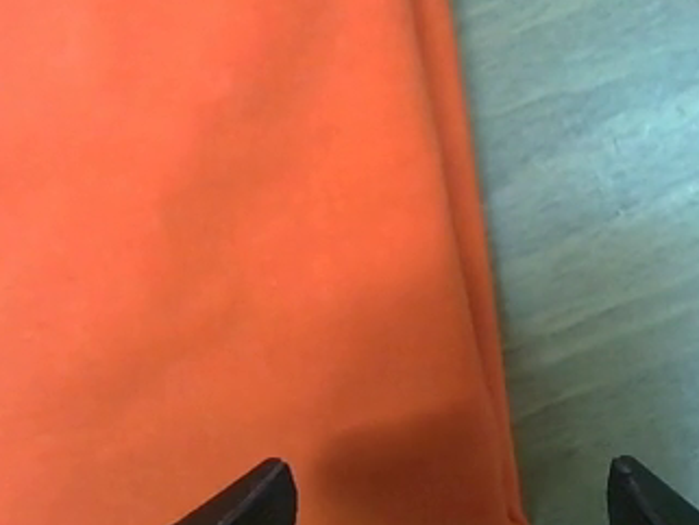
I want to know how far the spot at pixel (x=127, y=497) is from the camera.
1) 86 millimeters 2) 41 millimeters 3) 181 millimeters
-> 3
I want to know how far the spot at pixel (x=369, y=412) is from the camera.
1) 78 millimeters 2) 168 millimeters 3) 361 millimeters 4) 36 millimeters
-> 2
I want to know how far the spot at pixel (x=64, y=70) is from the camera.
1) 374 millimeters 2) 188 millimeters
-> 2
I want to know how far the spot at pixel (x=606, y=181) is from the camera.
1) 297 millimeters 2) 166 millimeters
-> 2
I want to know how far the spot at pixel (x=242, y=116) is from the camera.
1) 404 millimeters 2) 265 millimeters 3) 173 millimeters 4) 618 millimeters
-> 3
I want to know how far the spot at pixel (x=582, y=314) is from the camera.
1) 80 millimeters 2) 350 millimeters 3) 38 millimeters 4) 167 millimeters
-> 4
